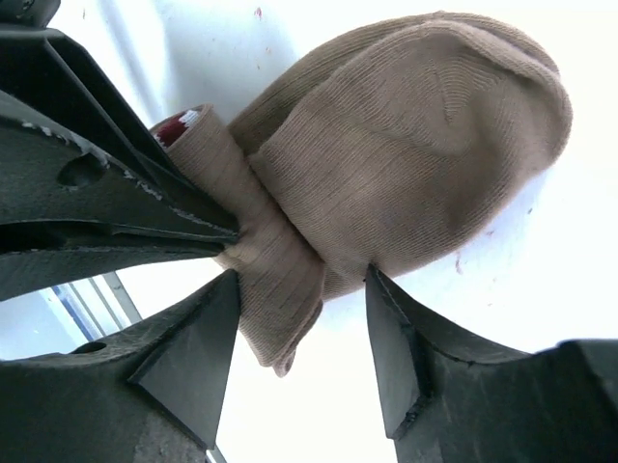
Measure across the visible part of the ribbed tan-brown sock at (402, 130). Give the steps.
True size ~ 11.7 cm
Endpoints: (223, 261), (529, 38)
Apparent size = sqrt((529 - 223)**2 + (261 - 38)**2) = 379 px
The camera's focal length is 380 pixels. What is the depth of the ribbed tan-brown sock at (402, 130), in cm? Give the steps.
Distance = focal length * true size / apparent size = 380 * 11.7 / 379 = 11.7 cm
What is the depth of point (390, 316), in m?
0.10
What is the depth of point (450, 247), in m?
0.13
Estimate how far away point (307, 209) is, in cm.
13.7
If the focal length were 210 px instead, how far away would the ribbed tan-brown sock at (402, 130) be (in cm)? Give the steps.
Distance = focal length * true size / apparent size = 210 * 11.7 / 379 = 6.5 cm
